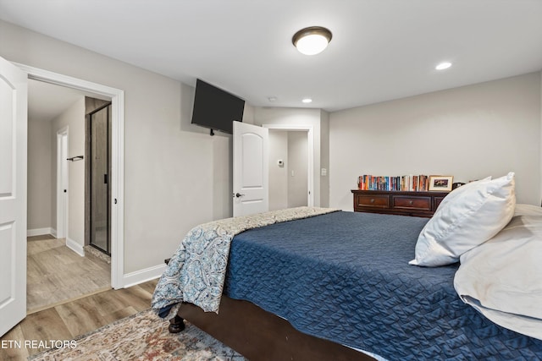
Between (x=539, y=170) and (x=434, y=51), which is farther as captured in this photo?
(x=539, y=170)

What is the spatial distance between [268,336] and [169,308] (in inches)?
29.8

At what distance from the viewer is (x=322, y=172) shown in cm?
452

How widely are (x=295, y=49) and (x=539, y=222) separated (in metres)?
2.17

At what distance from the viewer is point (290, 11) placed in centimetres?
189

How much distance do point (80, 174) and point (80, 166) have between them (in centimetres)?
12

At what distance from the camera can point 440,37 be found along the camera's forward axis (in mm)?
2246

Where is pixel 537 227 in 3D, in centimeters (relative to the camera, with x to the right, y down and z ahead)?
(94, 17, 92)

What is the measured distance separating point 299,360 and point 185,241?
0.94 meters

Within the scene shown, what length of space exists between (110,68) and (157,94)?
52 cm

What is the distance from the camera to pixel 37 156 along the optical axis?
5.27 metres

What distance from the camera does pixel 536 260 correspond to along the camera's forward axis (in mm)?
740

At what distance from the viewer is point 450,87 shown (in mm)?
3500

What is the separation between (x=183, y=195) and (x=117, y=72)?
1.51 meters

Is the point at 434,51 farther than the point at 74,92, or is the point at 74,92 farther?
the point at 74,92

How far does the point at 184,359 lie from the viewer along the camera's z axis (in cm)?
156

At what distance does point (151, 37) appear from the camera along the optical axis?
225 cm

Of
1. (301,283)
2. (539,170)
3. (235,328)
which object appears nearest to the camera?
(301,283)

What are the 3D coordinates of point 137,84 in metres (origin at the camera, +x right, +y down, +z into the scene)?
(-1.45, -1.05, 2.84)

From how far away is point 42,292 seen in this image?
2553mm

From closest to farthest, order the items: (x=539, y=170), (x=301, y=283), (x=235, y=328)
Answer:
(x=301, y=283) < (x=235, y=328) < (x=539, y=170)

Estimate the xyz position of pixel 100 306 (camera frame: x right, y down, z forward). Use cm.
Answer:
(-149, 110, 228)
